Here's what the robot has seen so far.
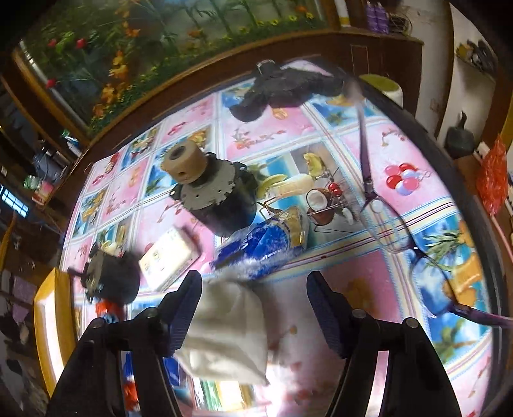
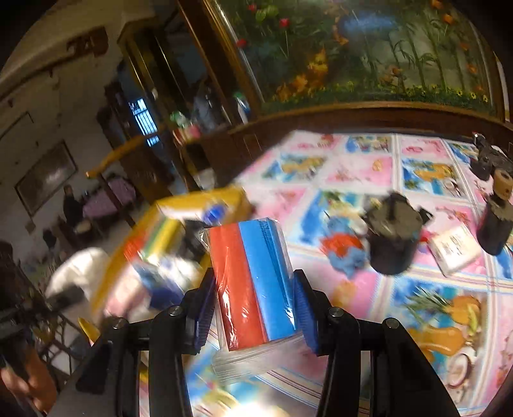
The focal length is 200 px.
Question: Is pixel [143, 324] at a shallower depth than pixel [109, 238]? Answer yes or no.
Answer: Yes

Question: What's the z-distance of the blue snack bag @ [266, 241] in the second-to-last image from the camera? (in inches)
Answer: Approximately 5.7 inches

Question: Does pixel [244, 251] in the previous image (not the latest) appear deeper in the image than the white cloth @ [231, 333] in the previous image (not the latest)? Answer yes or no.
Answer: Yes

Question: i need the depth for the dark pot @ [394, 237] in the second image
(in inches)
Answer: Approximately 5.4 inches

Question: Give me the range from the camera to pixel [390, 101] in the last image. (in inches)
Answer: Approximately 30.6 inches

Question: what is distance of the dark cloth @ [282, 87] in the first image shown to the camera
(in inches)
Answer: Approximately 10.3 inches

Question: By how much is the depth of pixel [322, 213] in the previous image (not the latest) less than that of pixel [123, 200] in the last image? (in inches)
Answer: 110.9 inches

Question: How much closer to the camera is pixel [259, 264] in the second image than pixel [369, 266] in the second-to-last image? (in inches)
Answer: 1.0 inches

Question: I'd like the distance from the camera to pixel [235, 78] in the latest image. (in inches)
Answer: Approximately 53.4 inches

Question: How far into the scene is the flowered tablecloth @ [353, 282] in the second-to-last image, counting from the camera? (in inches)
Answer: Approximately 5.5 inches

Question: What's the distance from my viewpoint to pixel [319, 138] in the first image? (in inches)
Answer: Approximately 8.8 inches

